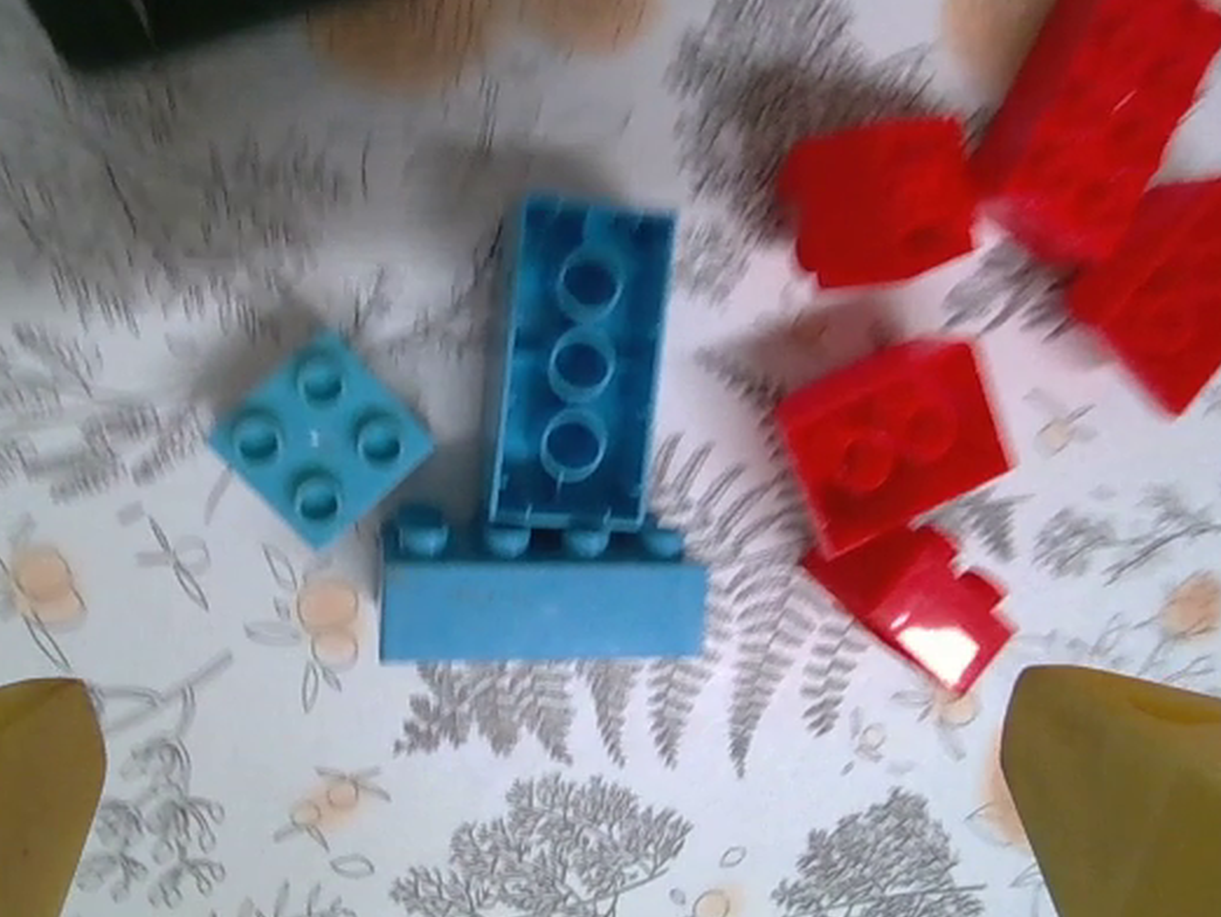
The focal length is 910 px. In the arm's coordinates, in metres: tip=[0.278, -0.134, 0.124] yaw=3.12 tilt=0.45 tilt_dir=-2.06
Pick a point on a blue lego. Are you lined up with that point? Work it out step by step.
Blue lego: pixel (471, 595)
Going straight down, the gripper lands at: (458, 537)
Gap right in the picture ≈ 0.002 m
Gap up in the picture ≈ -0.009 m
Picture right, in the arm's axes = (cos(yaw), sin(yaw)) = (cos(3.12), sin(3.12)) = (-1.000, 0.022)
Picture up, in the arm's axes = (-sin(yaw), cos(yaw)) = (-0.022, -1.000)
Move = gap right * picture right + gap up * picture up = 0.002 * (-1.000, 0.022) + (-0.009) * (-0.022, -1.000) = (-0.002, 0.009) m
Target = tip + move = (0.278, -0.134) + (-0.002, 0.009) = (0.276, -0.125) m
Length of the move = sqrt((-0.002)^2 + 0.009^2) = 0.009 m
Lined up (within 0.02 m)? 0.009 < 0.02, so yes
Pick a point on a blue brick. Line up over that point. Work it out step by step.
Blue brick: pixel (321, 438)
Going straight down, the gripper lands at: (458, 537)
Gap right in the picture ≈ -0.024 m
Gap up in the picture ≈ 0.019 m
Picture right, in the arm's axes = (cos(yaw), sin(yaw)) = (cos(3.12), sin(3.12)) = (-1.000, 0.022)
Picture up, in the arm's axes = (-sin(yaw), cos(yaw)) = (-0.022, -1.000)
Move = gap right * picture right + gap up * picture up = -0.024 * (-1.000, 0.022) + 0.019 * (-0.022, -1.000) = (0.024, -0.020) m
Target = tip + move = (0.278, -0.134) + (0.024, -0.020) = (0.302, -0.154) m
Length of the move = sqrt(0.024^2 + (-0.020)^2) = 0.031 m
Lined up before moving (within 0.02 m)? 0.031 >= 0.02, so no
